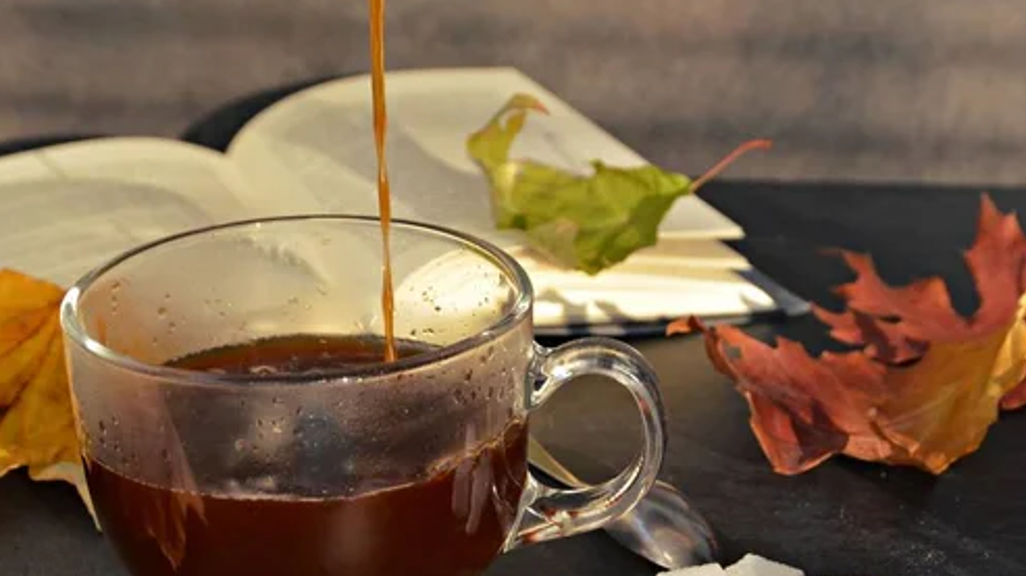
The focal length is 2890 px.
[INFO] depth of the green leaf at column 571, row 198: 805 millimetres
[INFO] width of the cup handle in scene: 30 millimetres
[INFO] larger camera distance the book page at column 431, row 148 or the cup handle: the book page
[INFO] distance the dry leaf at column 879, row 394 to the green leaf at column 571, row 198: 131 millimetres
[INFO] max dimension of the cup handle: 43 millimetres
